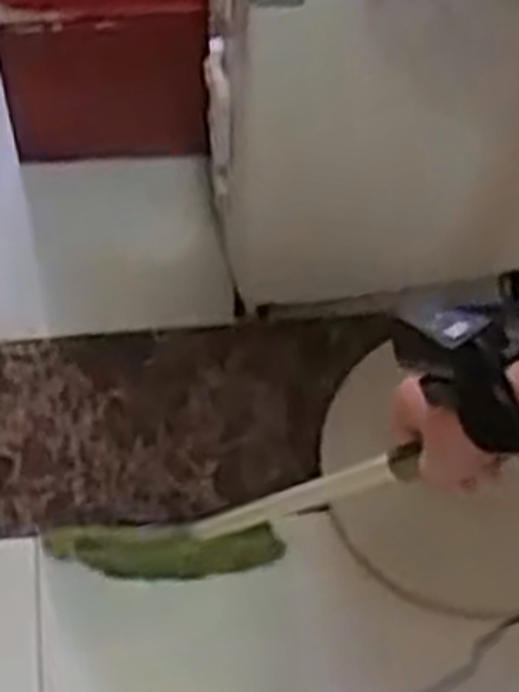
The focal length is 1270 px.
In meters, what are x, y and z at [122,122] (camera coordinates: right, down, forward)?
(-0.191, -0.311, 1.780)

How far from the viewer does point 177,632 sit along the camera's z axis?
5.050ft

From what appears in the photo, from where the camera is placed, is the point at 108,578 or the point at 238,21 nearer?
the point at 238,21

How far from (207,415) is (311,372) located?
0.491 feet

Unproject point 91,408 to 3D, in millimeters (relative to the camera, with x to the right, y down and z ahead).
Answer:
(-220, 82, 1651)

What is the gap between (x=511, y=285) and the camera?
166.5 cm

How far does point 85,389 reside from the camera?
1.658 m

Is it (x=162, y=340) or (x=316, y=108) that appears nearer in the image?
(x=316, y=108)

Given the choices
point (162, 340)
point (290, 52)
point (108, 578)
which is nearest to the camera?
point (290, 52)

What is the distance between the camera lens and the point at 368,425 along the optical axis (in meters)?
1.637

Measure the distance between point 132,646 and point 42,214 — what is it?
0.945 meters

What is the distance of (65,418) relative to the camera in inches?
64.74

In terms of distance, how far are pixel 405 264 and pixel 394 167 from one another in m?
0.221

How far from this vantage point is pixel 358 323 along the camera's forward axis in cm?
171.4

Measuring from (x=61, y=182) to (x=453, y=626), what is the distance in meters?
1.050

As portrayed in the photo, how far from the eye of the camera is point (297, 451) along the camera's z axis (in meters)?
1.633

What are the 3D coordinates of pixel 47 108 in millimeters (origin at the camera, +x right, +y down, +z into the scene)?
(-285, -320, 1722)

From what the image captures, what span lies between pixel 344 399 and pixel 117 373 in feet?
0.989

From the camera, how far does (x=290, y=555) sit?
1.534 metres

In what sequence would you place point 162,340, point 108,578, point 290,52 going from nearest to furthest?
point 290,52 → point 108,578 → point 162,340

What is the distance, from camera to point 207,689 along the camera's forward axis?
1.536 metres

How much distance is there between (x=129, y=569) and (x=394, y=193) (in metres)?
0.565

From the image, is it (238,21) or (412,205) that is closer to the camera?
(238,21)
